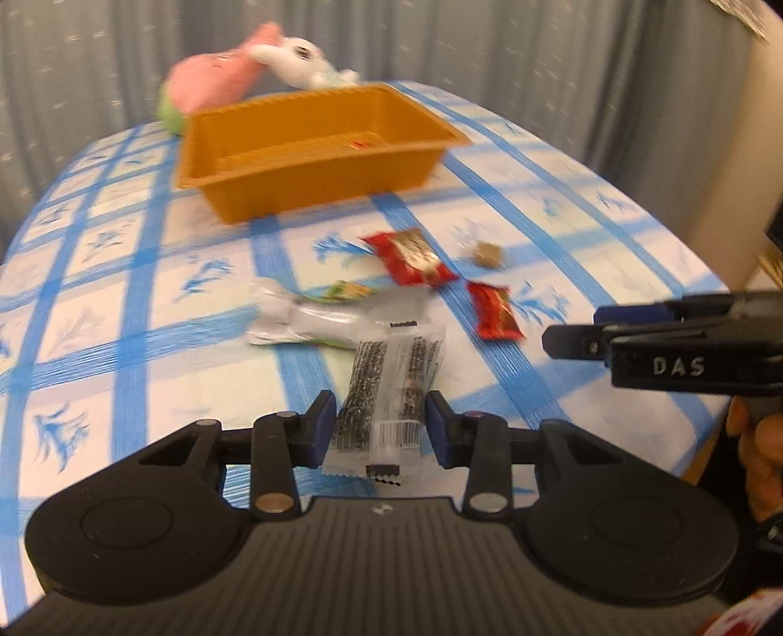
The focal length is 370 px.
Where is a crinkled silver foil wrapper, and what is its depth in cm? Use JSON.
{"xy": [313, 320], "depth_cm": 21.0}
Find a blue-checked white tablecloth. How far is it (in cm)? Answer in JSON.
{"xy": [123, 313], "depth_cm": 22.8}
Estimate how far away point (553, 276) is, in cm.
27.7
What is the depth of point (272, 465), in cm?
7.2
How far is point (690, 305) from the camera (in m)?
0.157
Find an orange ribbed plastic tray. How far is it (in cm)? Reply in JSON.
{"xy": [313, 161], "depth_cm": 27.3}
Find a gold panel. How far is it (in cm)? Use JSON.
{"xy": [411, 257], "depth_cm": 24.3}
